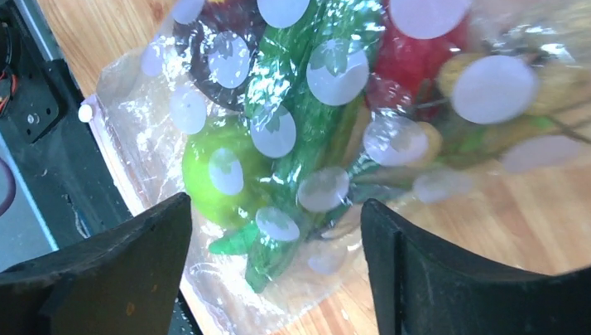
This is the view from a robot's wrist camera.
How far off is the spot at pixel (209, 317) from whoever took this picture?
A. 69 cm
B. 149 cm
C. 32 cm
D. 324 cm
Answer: C.
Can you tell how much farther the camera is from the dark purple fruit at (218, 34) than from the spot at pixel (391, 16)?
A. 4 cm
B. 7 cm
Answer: A.
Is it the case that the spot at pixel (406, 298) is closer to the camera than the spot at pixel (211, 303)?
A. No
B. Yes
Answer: B.
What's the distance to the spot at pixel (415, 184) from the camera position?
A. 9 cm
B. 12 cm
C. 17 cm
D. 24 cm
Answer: C.
